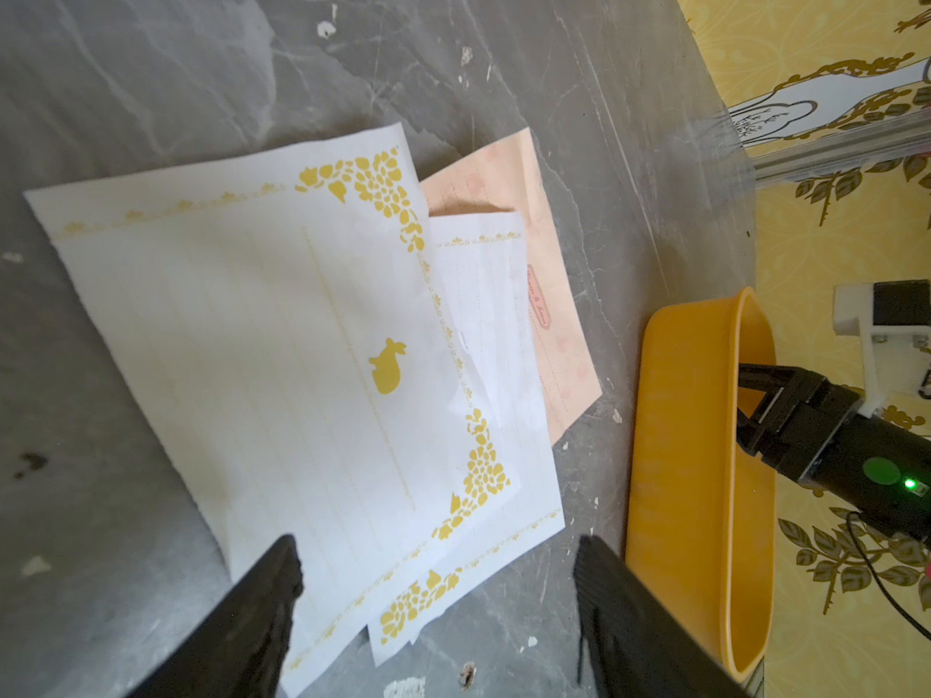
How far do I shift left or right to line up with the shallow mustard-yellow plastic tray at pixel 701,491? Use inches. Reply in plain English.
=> The left-right offset of the shallow mustard-yellow plastic tray at pixel 701,491 with respect to the end effector is 6.4 inches to the right.
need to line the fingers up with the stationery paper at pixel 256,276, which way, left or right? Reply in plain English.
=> The stationery paper at pixel 256,276 is positioned to the gripper's left.
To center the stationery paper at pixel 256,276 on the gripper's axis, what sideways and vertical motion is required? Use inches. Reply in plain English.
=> The in-plane displacement from the gripper axis to the stationery paper at pixel 256,276 amounts to 2.1 inches to the left and 2.0 inches up.
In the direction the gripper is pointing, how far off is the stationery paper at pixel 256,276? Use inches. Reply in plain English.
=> Ignoring sideways offset, the stationery paper at pixel 256,276 is ahead of the fingertips along the gripper's pointing direction by 1.9 inches.
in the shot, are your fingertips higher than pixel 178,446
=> No.
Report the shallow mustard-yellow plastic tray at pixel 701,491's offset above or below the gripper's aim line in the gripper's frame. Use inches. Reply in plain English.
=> The TCP, moving up or down in the tool frame to center on the shallow mustard-yellow plastic tray at pixel 701,491, needs to go 3.9 inches down.
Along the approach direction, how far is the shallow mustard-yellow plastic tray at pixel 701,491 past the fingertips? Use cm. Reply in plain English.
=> For the fingertips to be even with the shallow mustard-yellow plastic tray at pixel 701,491, the arm must advance 11.1 centimetres.
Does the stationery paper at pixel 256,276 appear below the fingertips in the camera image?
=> No.
